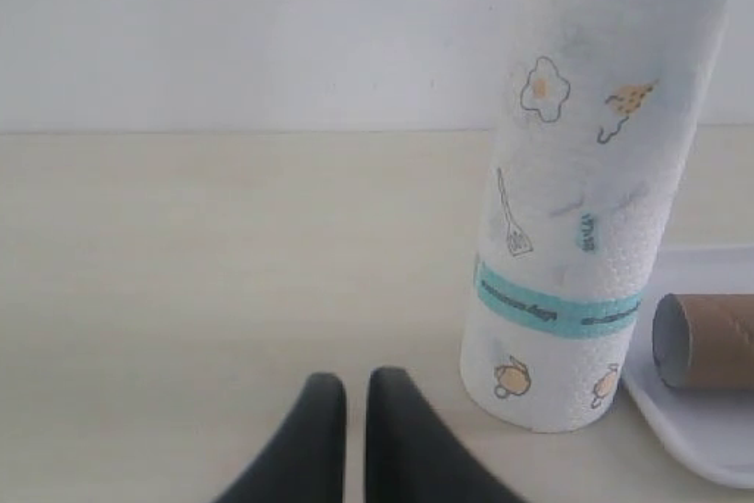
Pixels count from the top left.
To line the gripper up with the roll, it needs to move 10 cm right.
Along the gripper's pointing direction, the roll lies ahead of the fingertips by 19 cm.
